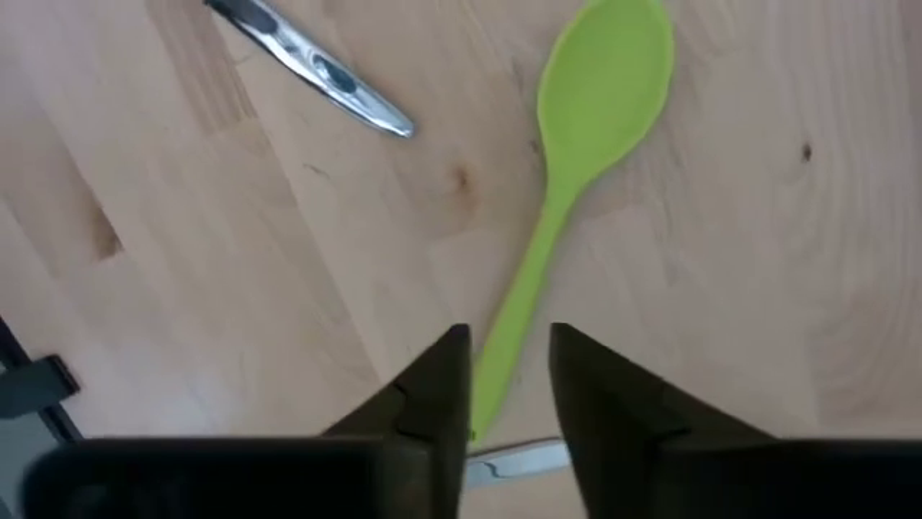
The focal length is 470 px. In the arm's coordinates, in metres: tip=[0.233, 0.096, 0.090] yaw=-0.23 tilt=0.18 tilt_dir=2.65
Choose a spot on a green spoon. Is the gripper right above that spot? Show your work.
Green spoon: pixel (578, 188)
Spot straight below the gripper: (525, 241)
Gap right in the picture ~ 0.019 m
Gap up in the picture ~ 0.023 m
Picture right, in the arm's axes = (cos(yaw), sin(yaw)) = (cos(-0.23), sin(-0.23)) = (0.974, -0.228)
Picture up, in the arm's axes = (-sin(yaw), cos(yaw)) = (0.228, 0.974)
Move = gap right * picture right + gap up * picture up = 0.019 * (0.974, -0.228) + 0.023 * (0.228, 0.974) = (0.024, 0.018) m
New position = tip + move = (0.233, 0.096) + (0.024, 0.018) = (0.257, 0.114) m
Distance to move = sqrt(0.024**2 + 0.018**2) = 0.030 m
Lined up (within 0.02 m)? 0.030 >= 0.02, so no
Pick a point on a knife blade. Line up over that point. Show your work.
Knife blade: pixel (311, 65)
Spot straight below the gripper: (525, 241)
Gap right in the picture ~ -0.088 m
Gap up in the picture ~ 0.069 m
Picture right, in the arm's axes = (cos(yaw), sin(yaw)) = (cos(-0.23), sin(-0.23)) = (0.974, -0.228)
Picture up, in the arm's axes = (-sin(yaw), cos(yaw)) = (0.228, 0.974)
Move = gap right * picture right + gap up * picture up = -0.088 * (0.974, -0.228) + 0.069 * (0.228, 0.974) = (-0.070, 0.087) m
New position = tip + move = (0.233, 0.096) + (-0.070, 0.087) = (0.163, 0.183) m
Distance to move = sqrt((-0.070)**2 + 0.087**2) = 0.112 m
Lined up to begin with (within 0.02 m)? 0.112 >= 0.02, so no
